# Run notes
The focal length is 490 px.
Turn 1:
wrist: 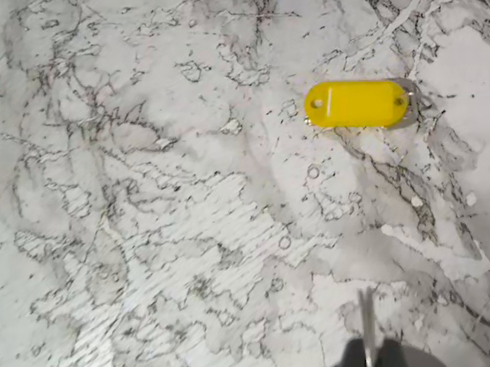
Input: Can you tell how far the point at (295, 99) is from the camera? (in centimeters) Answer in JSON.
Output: {"result_cm": 23.6}
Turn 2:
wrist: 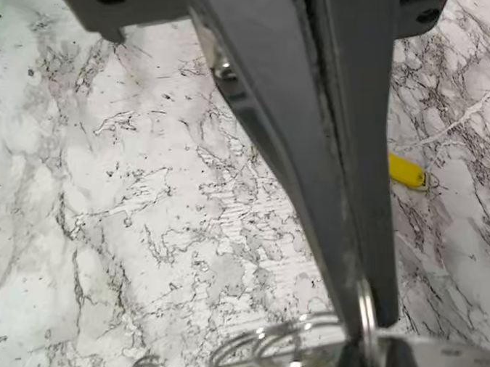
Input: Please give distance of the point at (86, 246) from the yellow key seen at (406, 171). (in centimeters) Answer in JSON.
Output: {"result_cm": 23.3}
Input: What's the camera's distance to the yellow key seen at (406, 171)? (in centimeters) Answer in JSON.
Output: {"result_cm": 39.4}
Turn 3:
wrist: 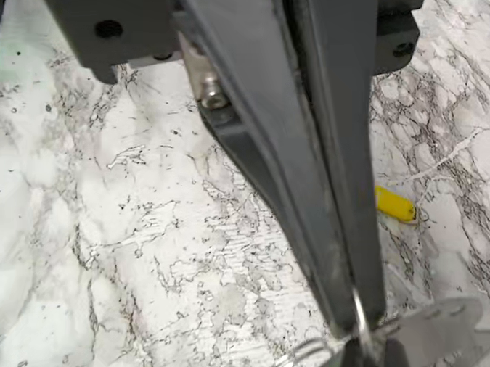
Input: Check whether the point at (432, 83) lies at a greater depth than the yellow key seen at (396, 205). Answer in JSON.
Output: {"result": true}
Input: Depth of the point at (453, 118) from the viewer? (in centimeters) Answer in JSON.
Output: {"result_cm": 50.9}
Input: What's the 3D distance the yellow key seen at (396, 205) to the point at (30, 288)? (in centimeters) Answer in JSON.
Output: {"result_cm": 26.9}
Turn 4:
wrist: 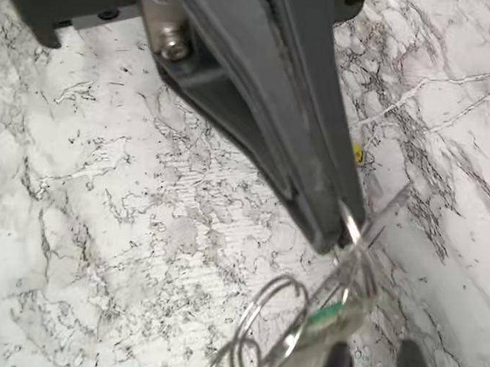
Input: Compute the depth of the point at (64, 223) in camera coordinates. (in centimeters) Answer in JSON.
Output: {"result_cm": 38.0}
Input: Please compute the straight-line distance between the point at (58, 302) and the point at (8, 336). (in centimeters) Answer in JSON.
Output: {"result_cm": 2.8}
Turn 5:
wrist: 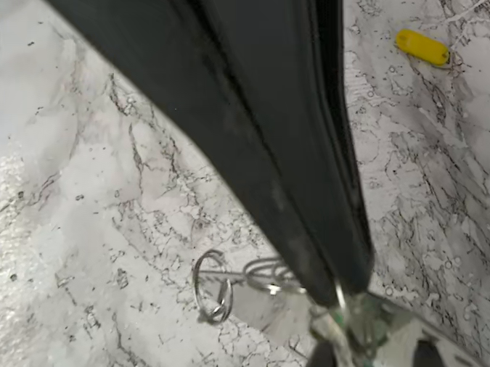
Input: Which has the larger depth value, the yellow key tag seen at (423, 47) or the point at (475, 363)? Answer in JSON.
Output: {"result": "yellow key tag seen at (423, 47)"}
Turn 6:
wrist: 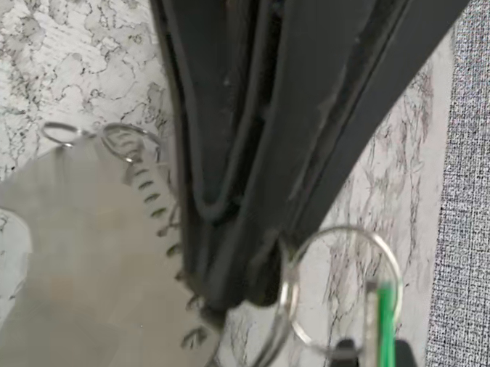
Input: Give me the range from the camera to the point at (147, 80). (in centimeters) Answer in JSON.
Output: {"result_cm": 34.1}
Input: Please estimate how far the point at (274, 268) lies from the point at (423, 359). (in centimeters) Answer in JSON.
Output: {"result_cm": 61.4}
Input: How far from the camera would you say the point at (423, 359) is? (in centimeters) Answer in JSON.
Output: {"result_cm": 62.6}
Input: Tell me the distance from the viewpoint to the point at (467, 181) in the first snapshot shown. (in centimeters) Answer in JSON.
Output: {"result_cm": 19.9}
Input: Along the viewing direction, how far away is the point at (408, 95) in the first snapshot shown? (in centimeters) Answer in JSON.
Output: {"result_cm": 21.8}
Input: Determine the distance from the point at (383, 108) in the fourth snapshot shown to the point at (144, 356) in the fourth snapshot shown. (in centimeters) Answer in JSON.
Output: {"result_cm": 30.0}
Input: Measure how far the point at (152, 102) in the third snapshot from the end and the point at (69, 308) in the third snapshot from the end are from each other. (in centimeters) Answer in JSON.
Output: {"result_cm": 15.9}
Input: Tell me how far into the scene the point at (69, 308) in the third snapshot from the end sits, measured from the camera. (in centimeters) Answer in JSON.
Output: {"result_cm": 35.7}
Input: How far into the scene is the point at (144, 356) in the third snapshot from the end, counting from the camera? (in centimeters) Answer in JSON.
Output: {"result_cm": 35.2}
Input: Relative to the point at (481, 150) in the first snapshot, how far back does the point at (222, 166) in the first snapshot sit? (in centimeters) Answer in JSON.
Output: {"result_cm": 3.8}
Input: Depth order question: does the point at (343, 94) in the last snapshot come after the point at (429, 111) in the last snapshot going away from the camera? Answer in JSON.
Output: {"result": false}
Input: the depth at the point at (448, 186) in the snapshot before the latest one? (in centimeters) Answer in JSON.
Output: {"result_cm": 35.1}
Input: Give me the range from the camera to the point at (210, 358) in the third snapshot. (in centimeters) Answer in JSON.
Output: {"result_cm": 35.2}
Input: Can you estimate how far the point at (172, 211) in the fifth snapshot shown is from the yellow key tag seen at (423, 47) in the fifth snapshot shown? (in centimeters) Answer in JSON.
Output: {"result_cm": 22.9}
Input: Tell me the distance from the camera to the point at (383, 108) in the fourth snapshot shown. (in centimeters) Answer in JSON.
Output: {"result_cm": 49.8}
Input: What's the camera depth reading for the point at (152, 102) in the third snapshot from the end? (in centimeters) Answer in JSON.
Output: {"result_cm": 44.0}
